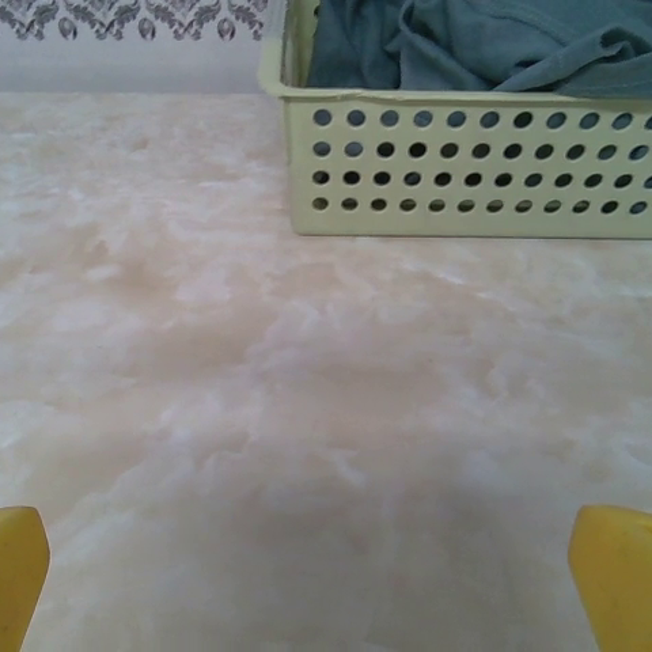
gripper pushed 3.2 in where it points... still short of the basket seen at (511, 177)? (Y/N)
Y
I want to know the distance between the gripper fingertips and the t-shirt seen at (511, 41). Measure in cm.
About 22.9 cm.
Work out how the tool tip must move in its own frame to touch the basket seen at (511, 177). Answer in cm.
Using the gripper's own axes, the move from the fingertips to the basket seen at (511, 177) is 10.1 cm right, 2.7 cm up and 20.1 cm forward.
